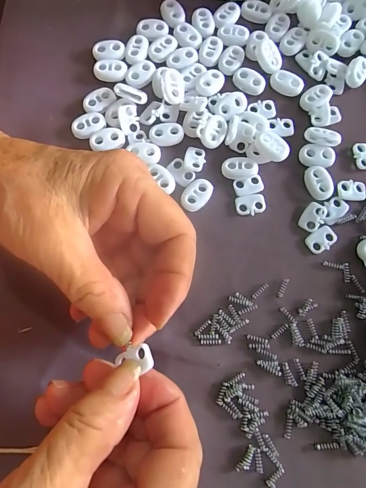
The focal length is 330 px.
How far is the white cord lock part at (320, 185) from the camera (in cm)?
20.6
